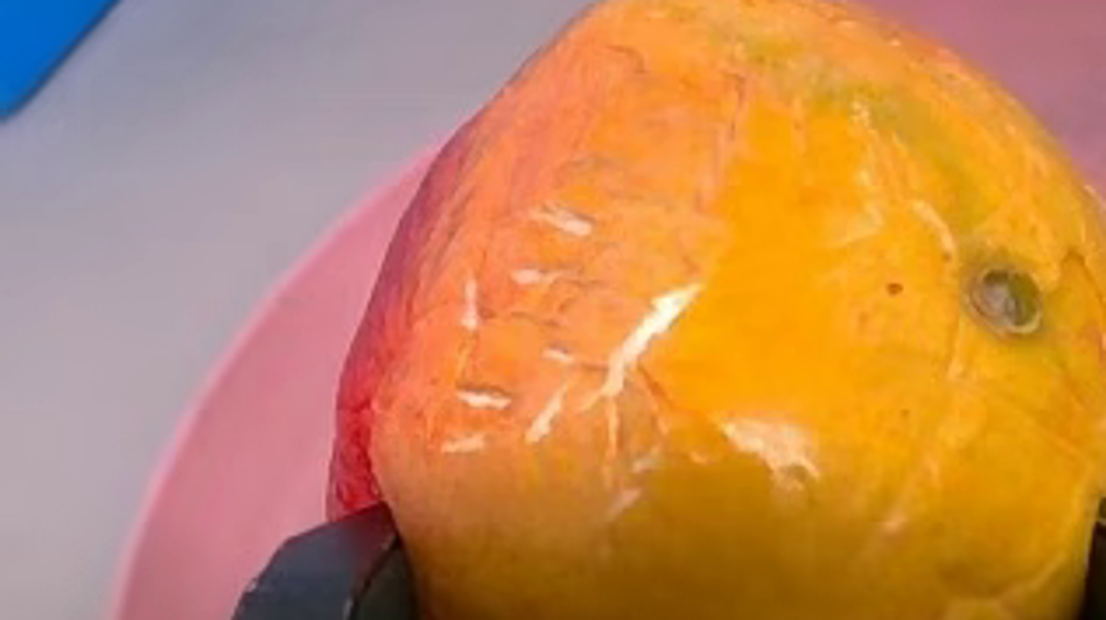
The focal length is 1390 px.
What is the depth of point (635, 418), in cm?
8.0
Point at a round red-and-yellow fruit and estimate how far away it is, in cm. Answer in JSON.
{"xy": [750, 394], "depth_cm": 8.0}
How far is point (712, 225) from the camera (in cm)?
8.4
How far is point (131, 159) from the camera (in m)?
0.291
